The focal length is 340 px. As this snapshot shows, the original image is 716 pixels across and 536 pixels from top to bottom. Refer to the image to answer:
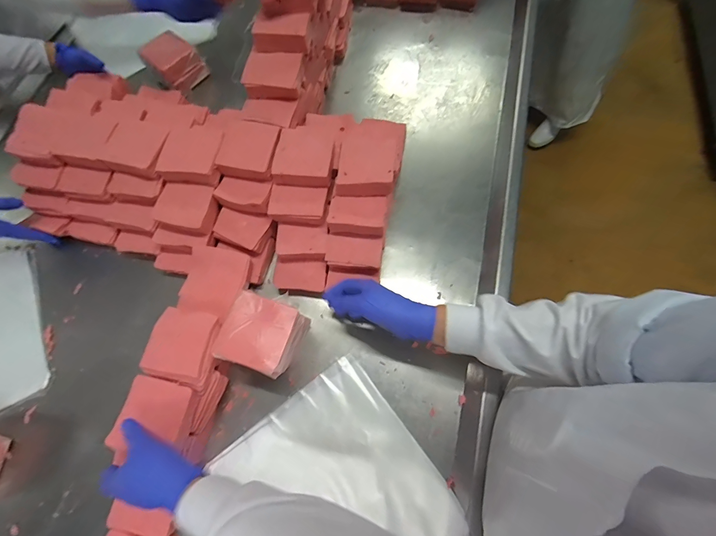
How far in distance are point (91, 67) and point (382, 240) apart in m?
0.70

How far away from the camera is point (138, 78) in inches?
29.53

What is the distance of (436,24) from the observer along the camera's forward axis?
805mm

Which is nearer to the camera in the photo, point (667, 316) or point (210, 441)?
point (667, 316)

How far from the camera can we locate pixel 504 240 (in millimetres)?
602

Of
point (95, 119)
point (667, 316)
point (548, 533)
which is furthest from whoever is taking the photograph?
point (95, 119)

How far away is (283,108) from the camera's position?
57.8 centimetres

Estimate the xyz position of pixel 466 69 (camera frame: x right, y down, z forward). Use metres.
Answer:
(0.245, -0.448, 0.757)

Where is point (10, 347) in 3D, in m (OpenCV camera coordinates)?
(-0.617, 0.142, 0.598)

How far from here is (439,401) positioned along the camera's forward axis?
53.3 cm

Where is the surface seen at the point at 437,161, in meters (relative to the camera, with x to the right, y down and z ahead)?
(0.160, -0.216, 0.678)

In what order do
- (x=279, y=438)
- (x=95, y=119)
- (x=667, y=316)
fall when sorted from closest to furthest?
1. (x=667, y=316)
2. (x=279, y=438)
3. (x=95, y=119)

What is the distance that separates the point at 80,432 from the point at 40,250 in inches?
14.27

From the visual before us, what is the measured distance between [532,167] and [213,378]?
177.0 centimetres

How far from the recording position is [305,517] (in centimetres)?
32.0

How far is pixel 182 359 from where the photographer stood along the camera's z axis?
0.48 m

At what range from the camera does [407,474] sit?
0.50 m

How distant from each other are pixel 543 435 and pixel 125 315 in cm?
66.5

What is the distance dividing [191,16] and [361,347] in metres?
0.75

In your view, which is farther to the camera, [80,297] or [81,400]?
[80,297]

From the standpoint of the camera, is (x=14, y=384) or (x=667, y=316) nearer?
(x=667, y=316)

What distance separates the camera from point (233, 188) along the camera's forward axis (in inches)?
21.95

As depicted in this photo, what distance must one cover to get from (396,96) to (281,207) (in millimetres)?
400
